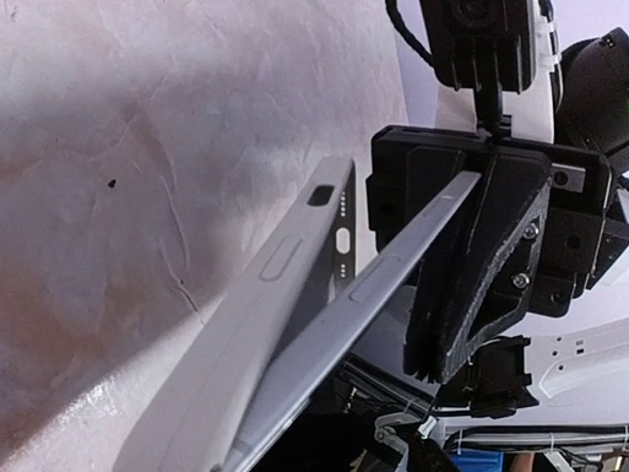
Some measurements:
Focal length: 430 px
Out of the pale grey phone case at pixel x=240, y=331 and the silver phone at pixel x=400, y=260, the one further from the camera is the silver phone.
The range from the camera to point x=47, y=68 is 0.108 m.
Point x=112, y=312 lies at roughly 0.130 m from the camera.
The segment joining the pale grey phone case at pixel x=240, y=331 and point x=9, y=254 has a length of 0.084 m.
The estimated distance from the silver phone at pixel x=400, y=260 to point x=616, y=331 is 0.483 m.
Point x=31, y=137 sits 0.105 m from the camera.
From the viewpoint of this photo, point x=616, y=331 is 0.413 m away.
